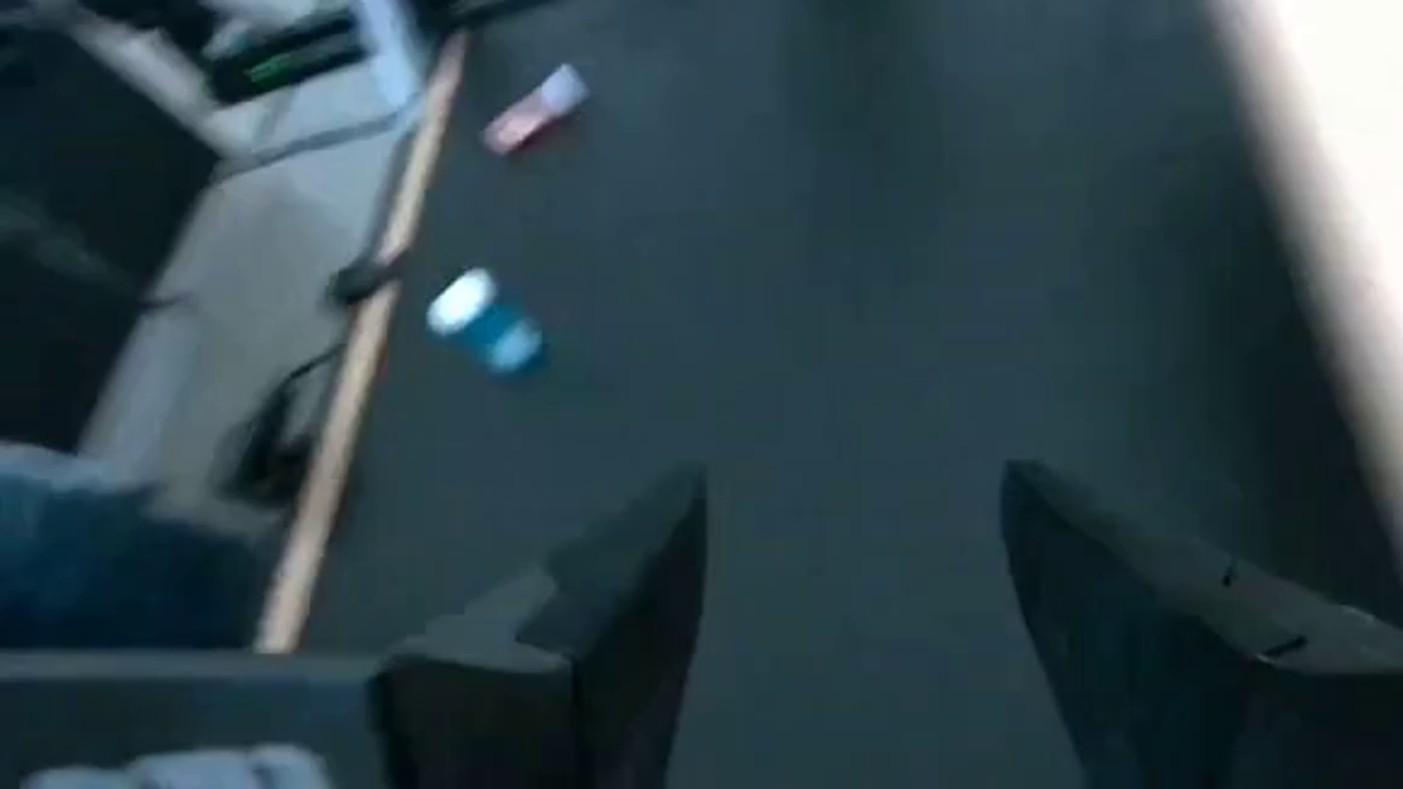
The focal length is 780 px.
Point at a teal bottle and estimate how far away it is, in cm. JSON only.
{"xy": [485, 323], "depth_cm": 43.3}
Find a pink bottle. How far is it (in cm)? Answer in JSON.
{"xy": [535, 105], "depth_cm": 57.9}
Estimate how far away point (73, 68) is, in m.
1.918
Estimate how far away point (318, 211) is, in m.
2.181
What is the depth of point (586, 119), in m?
0.572
